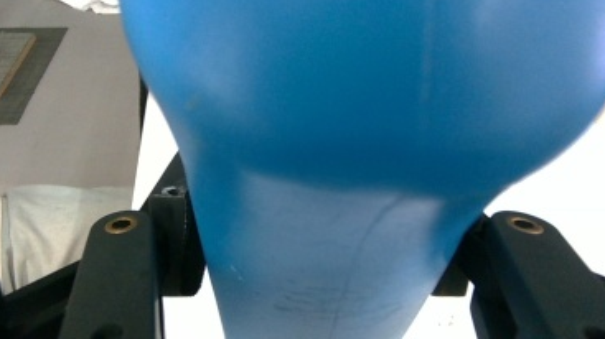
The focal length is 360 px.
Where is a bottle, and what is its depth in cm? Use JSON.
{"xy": [363, 109], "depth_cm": 4.2}
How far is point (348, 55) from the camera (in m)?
0.04
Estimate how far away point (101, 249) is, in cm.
6.4
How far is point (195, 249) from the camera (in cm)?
8.0
